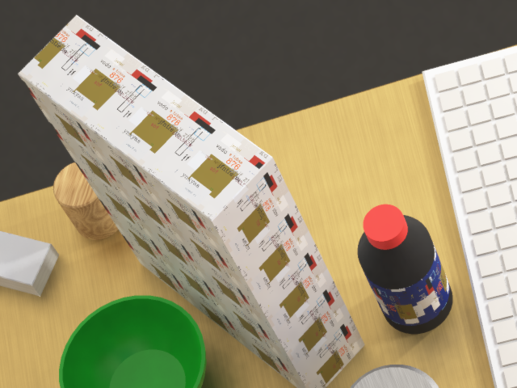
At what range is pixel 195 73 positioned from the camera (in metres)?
2.889

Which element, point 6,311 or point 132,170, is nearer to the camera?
point 132,170

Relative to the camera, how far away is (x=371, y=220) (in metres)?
1.582

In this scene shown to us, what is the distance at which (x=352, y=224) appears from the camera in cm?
173.4

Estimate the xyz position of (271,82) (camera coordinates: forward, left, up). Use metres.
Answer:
(2.852, -0.017, 0.143)

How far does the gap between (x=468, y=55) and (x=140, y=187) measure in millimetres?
1342

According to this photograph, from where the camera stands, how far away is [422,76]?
70.23 inches

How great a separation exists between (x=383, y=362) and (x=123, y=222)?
0.733ft

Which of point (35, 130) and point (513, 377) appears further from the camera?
point (35, 130)

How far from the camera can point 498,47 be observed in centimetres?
279.1

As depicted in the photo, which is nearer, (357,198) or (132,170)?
(132,170)

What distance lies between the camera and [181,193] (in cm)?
144.0

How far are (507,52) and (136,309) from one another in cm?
35.9

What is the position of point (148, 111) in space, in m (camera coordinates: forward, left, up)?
(1.478, 0.074, 0.055)

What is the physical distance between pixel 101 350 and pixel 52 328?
0.061 metres

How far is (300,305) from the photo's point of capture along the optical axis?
157.1 centimetres

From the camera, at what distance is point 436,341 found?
5.466ft
